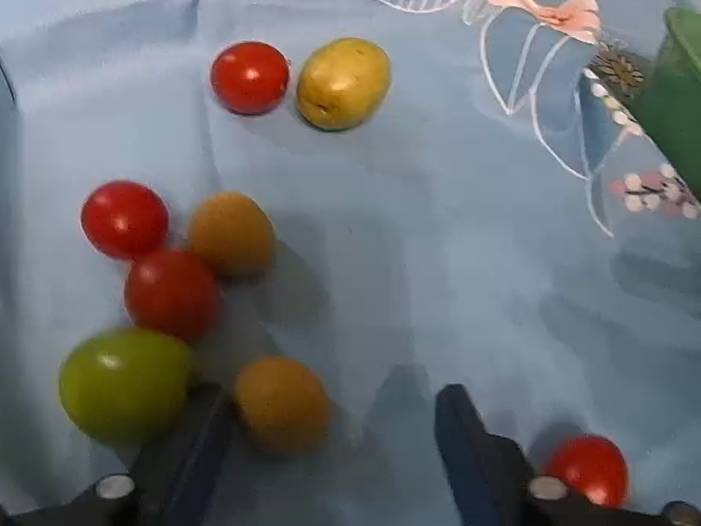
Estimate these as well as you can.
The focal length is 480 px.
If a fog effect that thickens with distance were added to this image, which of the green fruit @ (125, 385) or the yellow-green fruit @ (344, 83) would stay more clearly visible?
The green fruit

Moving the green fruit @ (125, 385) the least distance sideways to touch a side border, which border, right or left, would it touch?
Left

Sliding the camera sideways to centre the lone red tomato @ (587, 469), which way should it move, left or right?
Right

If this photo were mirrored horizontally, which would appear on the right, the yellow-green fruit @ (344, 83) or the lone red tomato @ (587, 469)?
The yellow-green fruit

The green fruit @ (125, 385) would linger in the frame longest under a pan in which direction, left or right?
Left

